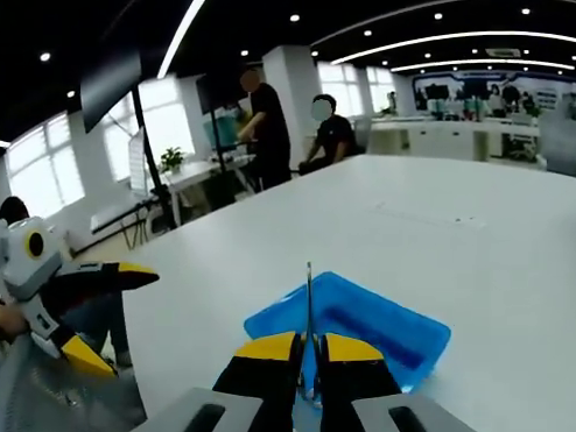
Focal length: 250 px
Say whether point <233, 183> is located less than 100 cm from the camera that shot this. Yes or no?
No.
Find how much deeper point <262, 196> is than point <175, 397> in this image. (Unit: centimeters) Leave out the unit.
66.4
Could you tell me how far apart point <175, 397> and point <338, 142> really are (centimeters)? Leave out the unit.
219.6
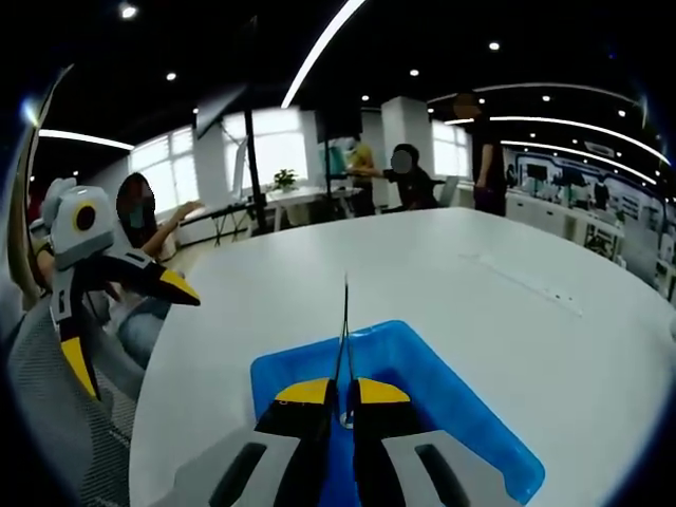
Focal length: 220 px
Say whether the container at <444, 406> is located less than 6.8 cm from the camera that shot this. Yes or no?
No.
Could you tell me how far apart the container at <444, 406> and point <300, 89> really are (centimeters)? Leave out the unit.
434.9
